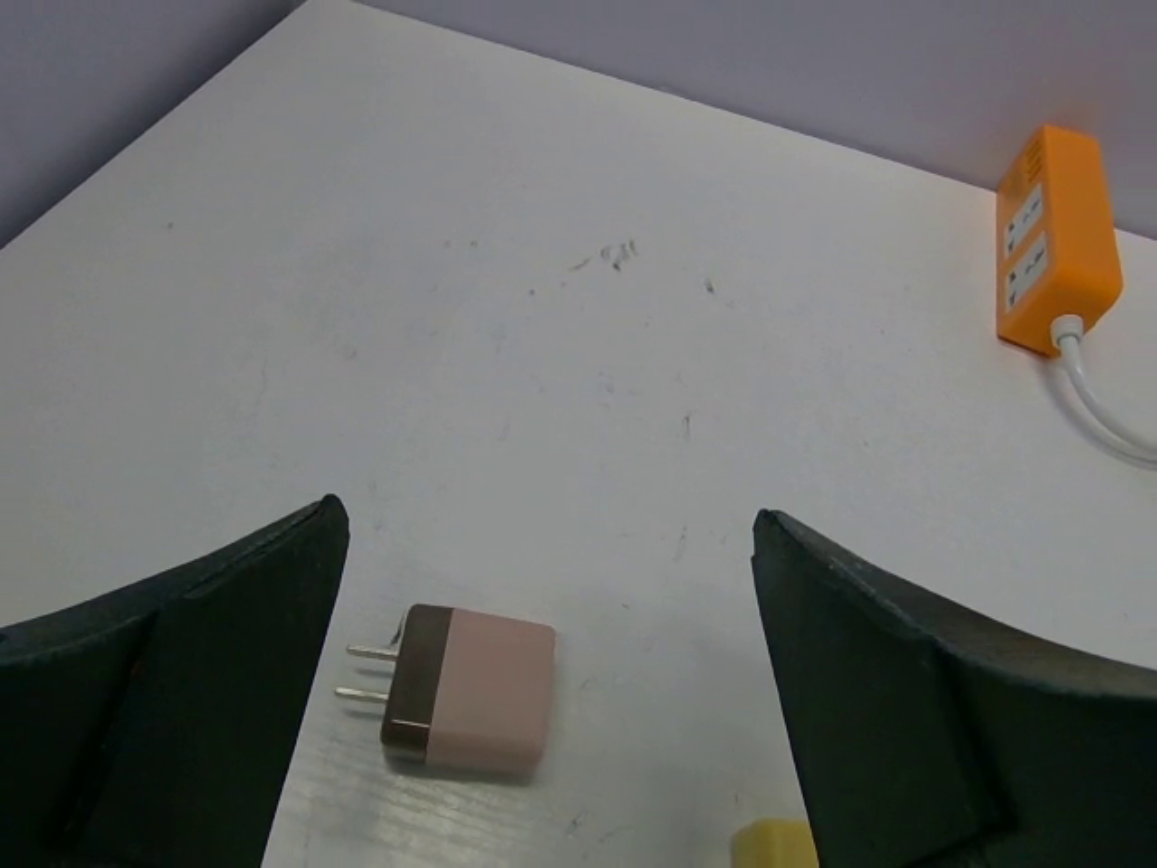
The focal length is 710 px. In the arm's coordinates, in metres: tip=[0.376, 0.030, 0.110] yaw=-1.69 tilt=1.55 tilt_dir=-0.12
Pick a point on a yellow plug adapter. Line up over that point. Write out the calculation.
Yellow plug adapter: pixel (1058, 266)
Spot straight below the gripper: (512, 653)
Gap right in the image ≈ 0.243 m
Gap up in the image ≈ 0.196 m
Image right, in the arm's axes = (cos(yaw), sin(yaw)) = (cos(-1.69), sin(-1.69)) = (-0.119, -0.993)
Image up, in the arm's axes = (-sin(yaw), cos(yaw)) = (0.993, -0.119)
Move = gap right * image right + gap up * image up = 0.243 * (-0.119, -0.993) + 0.196 * (0.993, -0.119) = (0.166, -0.265) m
Goal = tip + move = (0.376, 0.030) + (0.166, -0.265) = (0.542, -0.235) m
Distance to move = sqrt(0.166^2 + (-0.265)^2) = 0.313 m
Already lined up (within 0.02 m)? 0.313 >= 0.02, so no
